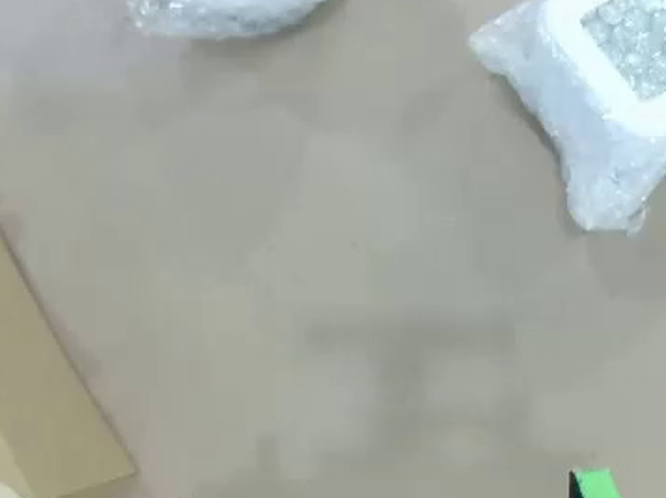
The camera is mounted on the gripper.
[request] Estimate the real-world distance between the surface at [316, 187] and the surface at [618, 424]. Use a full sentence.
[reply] The estimated distance from the surface at [618, 424] to the surface at [316, 187] is 15.9 cm.
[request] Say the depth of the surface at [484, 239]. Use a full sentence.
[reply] In camera coordinates, the surface at [484, 239] has a depth of 27.2 cm.
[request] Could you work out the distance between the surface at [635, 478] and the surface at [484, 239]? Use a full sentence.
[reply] The actual distance between the surface at [635, 478] and the surface at [484, 239] is close to 11.7 cm.
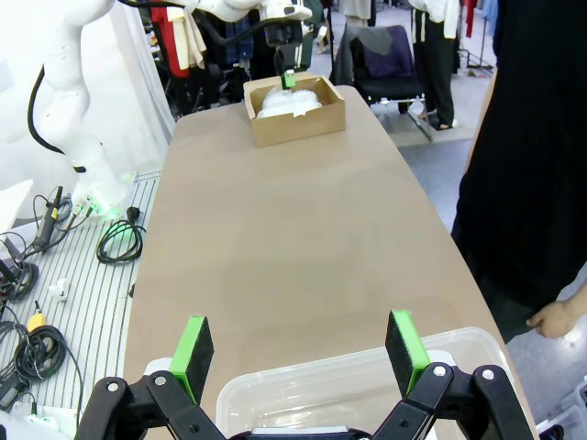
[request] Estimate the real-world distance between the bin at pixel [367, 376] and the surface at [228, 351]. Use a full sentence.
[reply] The estimated distance from the surface at [228, 351] to the bin at pixel [367, 376] is 21.2 cm.
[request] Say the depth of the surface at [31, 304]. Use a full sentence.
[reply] In camera coordinates, the surface at [31, 304] has a depth of 73.2 cm.
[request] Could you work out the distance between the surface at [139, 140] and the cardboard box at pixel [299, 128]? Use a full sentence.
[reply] The actual distance between the surface at [139, 140] and the cardboard box at pixel [299, 128] is close to 149.0 cm.
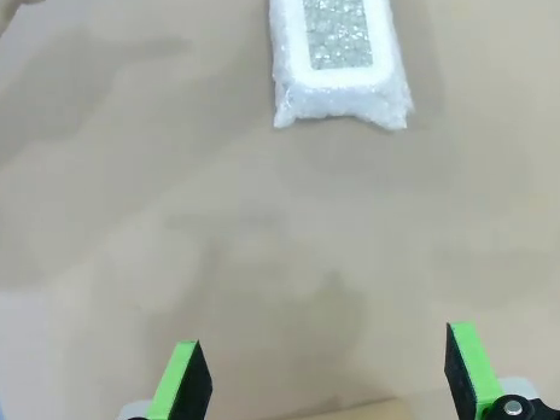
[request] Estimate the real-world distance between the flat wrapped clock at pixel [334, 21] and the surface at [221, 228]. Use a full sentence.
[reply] The estimated distance from the surface at [221, 228] to the flat wrapped clock at pixel [334, 21] is 16.6 cm.
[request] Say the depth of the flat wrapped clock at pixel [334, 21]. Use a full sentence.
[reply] In camera coordinates, the flat wrapped clock at pixel [334, 21] has a depth of 26.9 cm.
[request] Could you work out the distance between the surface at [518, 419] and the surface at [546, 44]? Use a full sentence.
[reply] The actual distance between the surface at [518, 419] and the surface at [546, 44] is close to 36.8 cm.
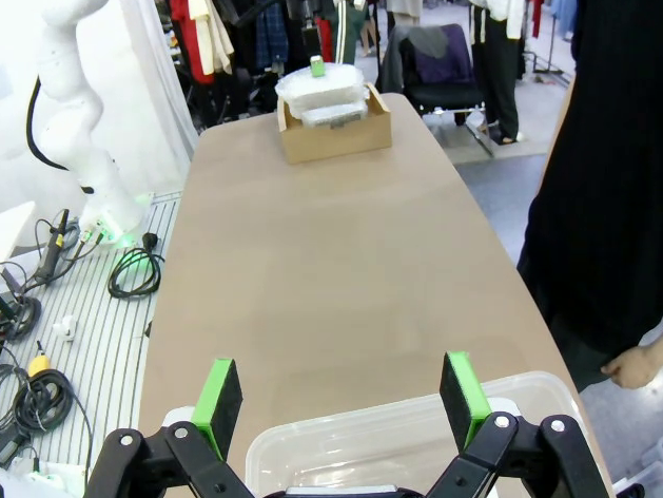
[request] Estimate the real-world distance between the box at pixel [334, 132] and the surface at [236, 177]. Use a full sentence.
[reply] The estimated distance from the surface at [236, 177] to the box at pixel [334, 132] is 24.2 cm.
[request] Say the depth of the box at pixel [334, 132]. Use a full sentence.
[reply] In camera coordinates, the box at pixel [334, 132] has a depth of 80.6 cm.
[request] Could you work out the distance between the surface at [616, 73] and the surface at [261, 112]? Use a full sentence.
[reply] The actual distance between the surface at [616, 73] and the surface at [261, 112] is close to 297.9 cm.
